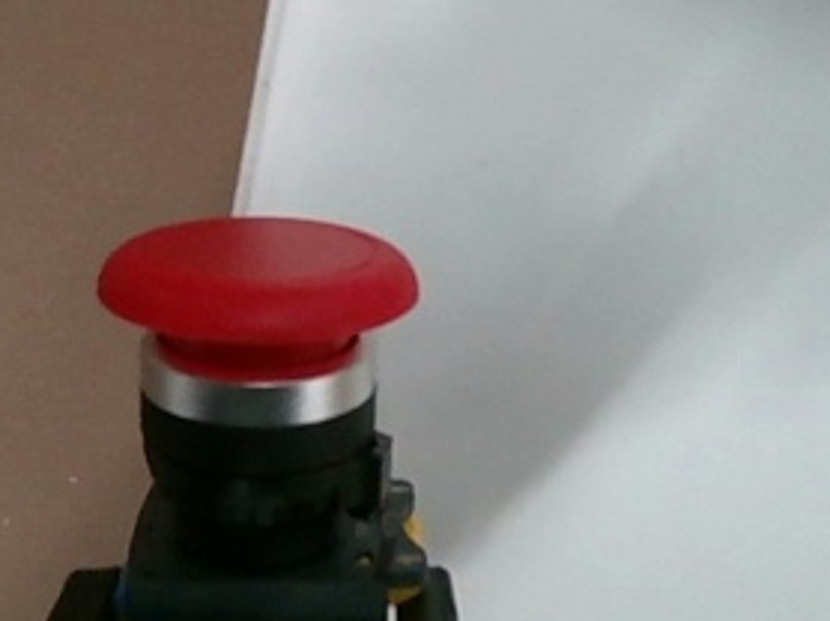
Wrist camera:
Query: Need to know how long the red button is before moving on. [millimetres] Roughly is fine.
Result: ~38 millimetres
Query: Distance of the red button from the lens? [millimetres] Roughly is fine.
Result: ~136 millimetres
